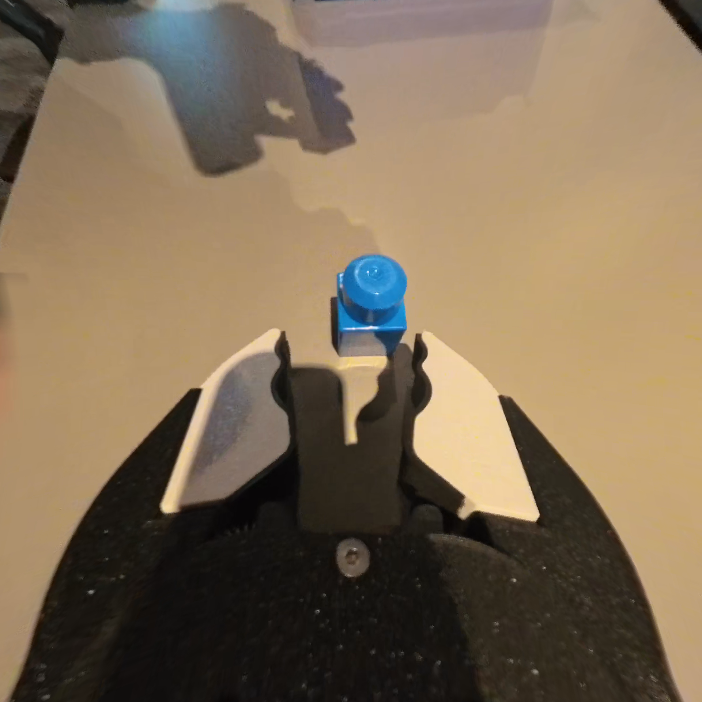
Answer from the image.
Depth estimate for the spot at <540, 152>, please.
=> About 9.0 inches from the camera.
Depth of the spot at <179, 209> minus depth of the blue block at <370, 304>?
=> Roughly 3.0 inches farther from the camera.
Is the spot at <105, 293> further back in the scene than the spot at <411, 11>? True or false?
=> false
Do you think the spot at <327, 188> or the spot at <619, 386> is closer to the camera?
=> Pretty sure it's the spot at <619, 386>.
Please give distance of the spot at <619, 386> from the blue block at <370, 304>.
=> Roughly 6.2 inches in a straight line.
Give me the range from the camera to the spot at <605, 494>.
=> Close to 5.9 inches.
